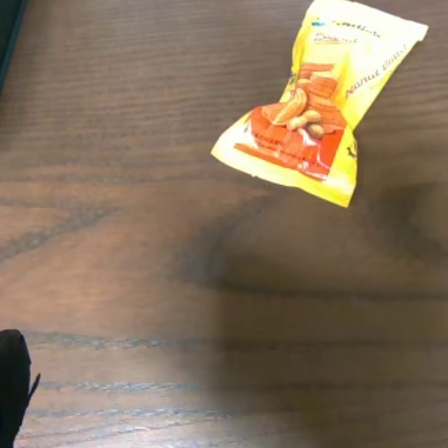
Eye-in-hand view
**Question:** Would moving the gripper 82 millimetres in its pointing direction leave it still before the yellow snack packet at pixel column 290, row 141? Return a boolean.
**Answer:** true

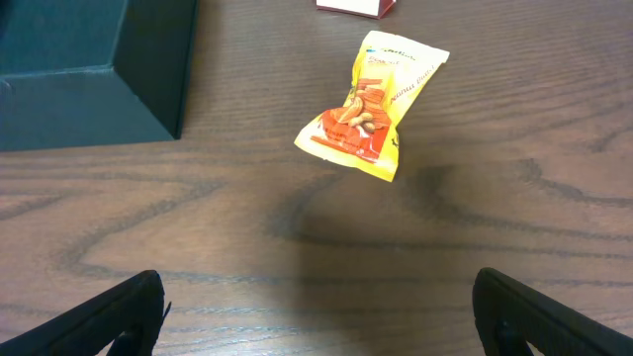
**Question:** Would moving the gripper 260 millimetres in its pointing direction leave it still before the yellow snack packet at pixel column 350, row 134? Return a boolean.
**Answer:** false

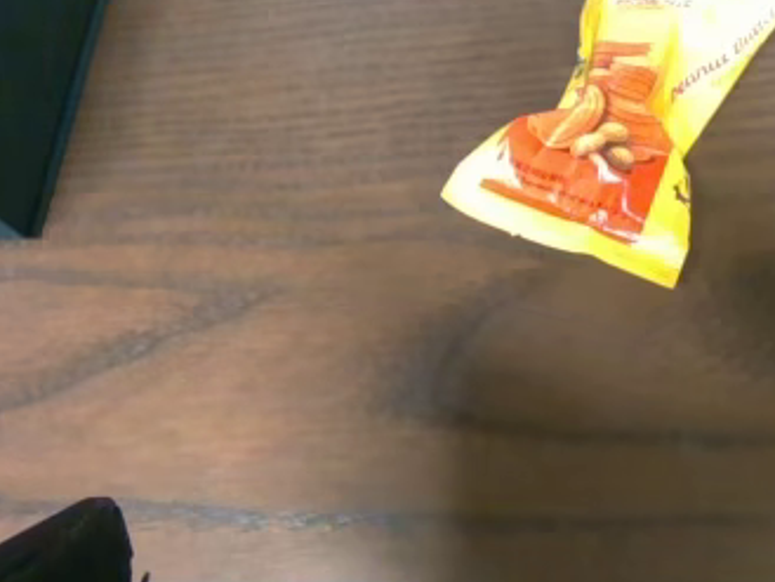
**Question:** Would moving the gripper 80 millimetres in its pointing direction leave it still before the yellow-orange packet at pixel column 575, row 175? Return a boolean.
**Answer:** true

